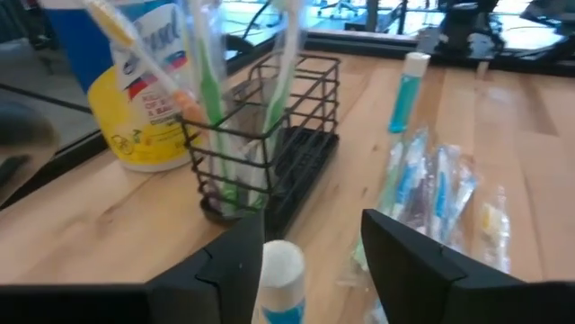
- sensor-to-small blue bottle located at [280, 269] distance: 116 mm
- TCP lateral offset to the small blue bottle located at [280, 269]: 14 mm to the left
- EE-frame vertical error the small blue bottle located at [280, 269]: 24 mm down
